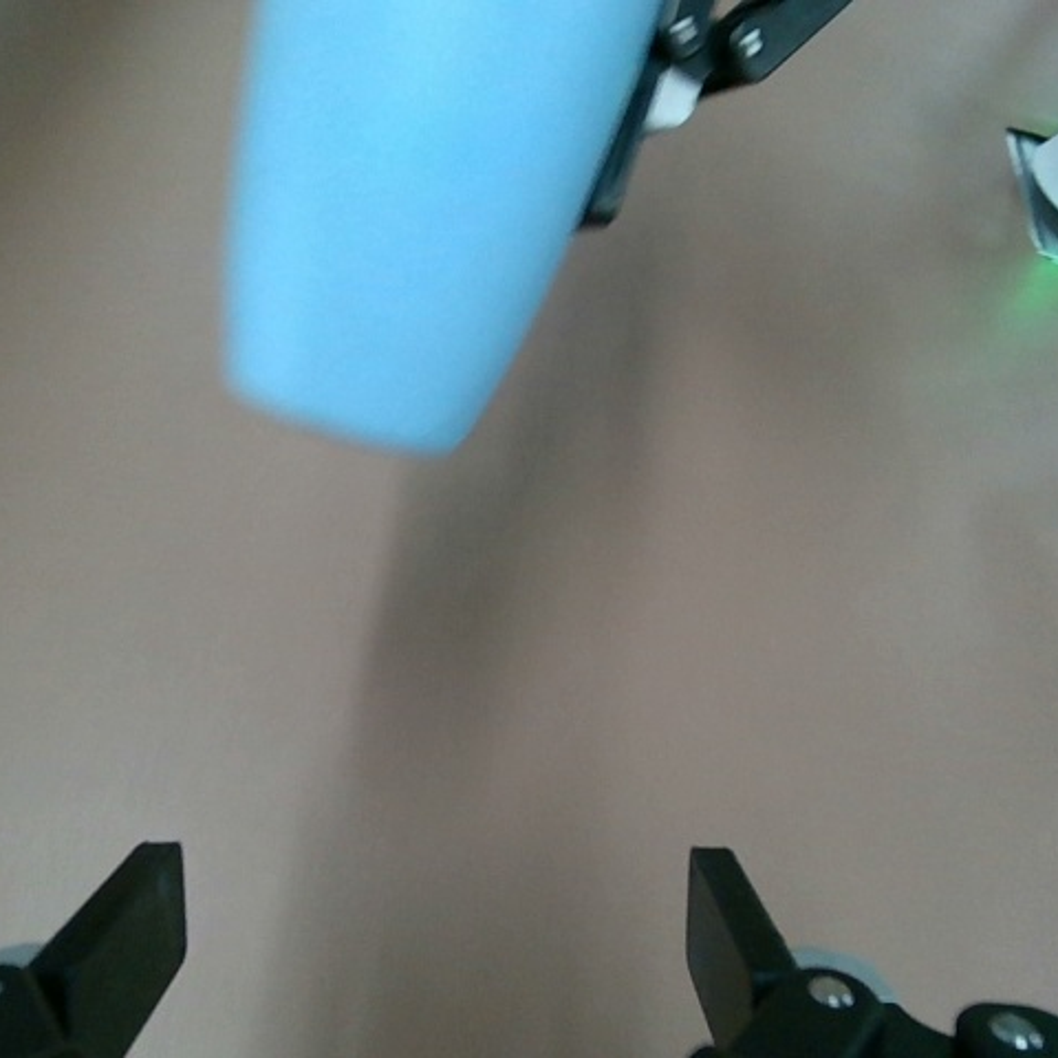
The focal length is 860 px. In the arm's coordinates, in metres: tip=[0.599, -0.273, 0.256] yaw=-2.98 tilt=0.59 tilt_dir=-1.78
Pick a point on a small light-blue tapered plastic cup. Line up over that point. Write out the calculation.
Small light-blue tapered plastic cup: at (426, 137)
Where the gripper would land: (342, 918)
Gap right in the picture ≈ -0.013 m (measured parallel to the ground, though from here the point appears right of the landing spot)
Gap up in the picture ≈ 0.151 m
Picture right, in the arm's axes = (cos(yaw), sin(yaw)) = (cos(-2.98), sin(-2.98)) = (-0.987, -0.161)
Picture up, in the arm's axes = (-sin(yaw), cos(yaw)) = (0.161, -0.987)
Move = gap right × picture right + gap up × picture up = -0.013 × (-0.987, -0.161) + 0.151 × (0.161, -0.987) = (0.037, -0.147) m
Target = tip + move = (0.599, -0.273) + (0.037, -0.147) = (0.636, -0.420) m
Length of the move = √(0.037² + (-0.147)²) = 0.152 m
Lined up to begin with (within 0.02 m)? 0.152 ≥ 0.02, so no
